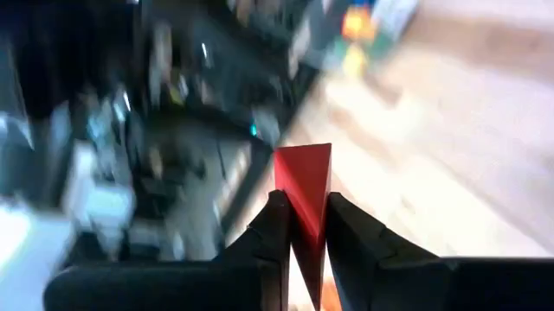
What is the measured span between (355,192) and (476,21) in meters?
0.22

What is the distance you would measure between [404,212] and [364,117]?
146 mm

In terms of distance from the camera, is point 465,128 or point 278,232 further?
point 465,128

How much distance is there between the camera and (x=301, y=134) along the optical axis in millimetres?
518

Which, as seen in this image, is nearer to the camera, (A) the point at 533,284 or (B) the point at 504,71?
(A) the point at 533,284

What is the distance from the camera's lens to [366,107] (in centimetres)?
37.7

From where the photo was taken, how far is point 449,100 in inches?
10.63

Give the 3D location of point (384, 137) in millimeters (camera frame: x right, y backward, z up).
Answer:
(125, -332, 24)

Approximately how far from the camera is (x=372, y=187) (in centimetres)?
32.6

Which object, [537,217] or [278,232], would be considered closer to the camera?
[278,232]

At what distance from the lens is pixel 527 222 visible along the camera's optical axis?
19.1cm

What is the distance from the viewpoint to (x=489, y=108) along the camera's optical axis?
23.4cm

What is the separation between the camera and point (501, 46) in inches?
9.47

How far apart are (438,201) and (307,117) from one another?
30.4 centimetres

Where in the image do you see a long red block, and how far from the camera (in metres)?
(305, 194), 0.090 metres

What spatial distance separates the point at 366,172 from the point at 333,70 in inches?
8.70

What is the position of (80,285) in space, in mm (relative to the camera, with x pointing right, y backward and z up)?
(-26, -36, -17)

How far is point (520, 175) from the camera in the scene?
202 mm
